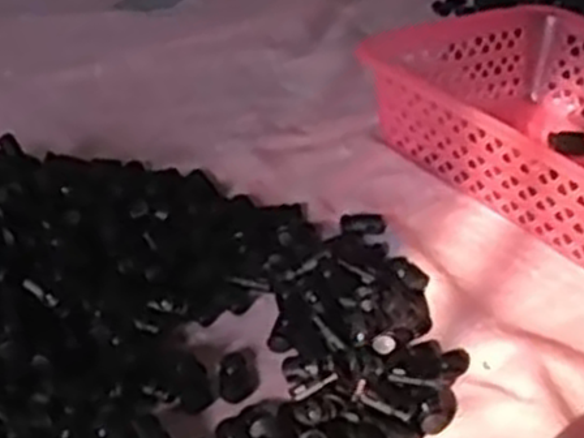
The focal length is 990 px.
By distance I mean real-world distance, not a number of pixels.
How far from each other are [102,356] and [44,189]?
105 millimetres

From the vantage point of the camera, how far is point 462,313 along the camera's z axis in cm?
54.4

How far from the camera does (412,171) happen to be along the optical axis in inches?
26.91

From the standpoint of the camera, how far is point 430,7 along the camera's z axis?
95.3 cm

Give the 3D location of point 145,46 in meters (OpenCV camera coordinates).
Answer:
(-0.122, -0.143, 0.822)

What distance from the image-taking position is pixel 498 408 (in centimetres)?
47.8

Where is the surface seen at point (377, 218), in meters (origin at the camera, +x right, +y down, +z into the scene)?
(0.053, 0.000, 0.617)

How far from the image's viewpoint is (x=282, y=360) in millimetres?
502

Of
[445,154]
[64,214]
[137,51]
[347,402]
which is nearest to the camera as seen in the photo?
[347,402]

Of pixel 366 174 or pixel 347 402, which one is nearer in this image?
pixel 347 402

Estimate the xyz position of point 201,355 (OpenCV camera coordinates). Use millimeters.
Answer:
(-46, 70, 507)

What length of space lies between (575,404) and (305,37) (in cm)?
46.3

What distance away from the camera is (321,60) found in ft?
2.72

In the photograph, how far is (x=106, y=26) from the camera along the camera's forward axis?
855 millimetres

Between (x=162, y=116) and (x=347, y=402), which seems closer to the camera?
(x=347, y=402)

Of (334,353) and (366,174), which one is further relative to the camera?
(366,174)

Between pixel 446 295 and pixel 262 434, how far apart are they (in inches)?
6.20

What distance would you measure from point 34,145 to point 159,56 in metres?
0.17

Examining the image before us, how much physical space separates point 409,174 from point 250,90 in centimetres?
15.8

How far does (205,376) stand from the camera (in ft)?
1.61

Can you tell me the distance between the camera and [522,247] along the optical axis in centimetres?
61.8

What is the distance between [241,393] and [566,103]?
1.342ft

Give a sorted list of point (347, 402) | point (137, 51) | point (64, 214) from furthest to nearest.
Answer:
point (137, 51), point (64, 214), point (347, 402)
